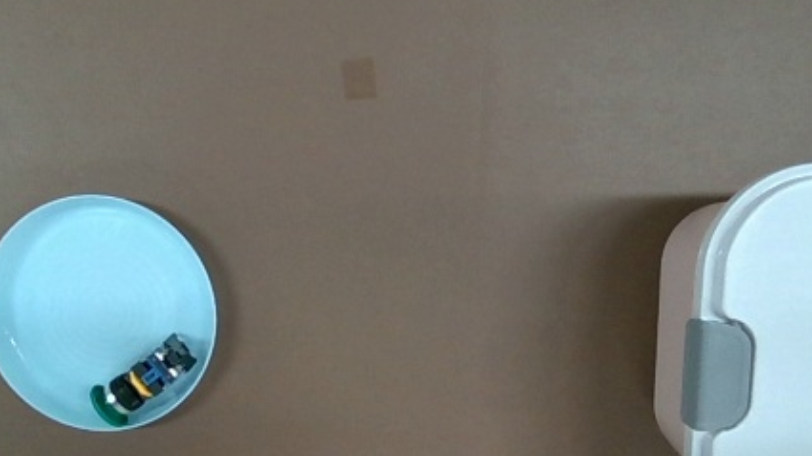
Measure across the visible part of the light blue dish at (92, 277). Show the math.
Actual size ≈ 18.5 cm
Edge pixels: (98, 195), (98, 430)
Apparent size = 430 - 195 = 235 px
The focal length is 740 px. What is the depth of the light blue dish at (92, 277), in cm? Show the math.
Depth = focal length × actual size / apparent size = 740 × 18.5 / 235 = 58.3 cm
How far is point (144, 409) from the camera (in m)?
0.59
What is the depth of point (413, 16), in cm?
54.1
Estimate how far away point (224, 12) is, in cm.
54.7
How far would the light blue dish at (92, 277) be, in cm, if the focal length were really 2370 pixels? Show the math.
Depth = focal length × actual size / apparent size = 2370 × 18.5 / 235 = 186.6 cm
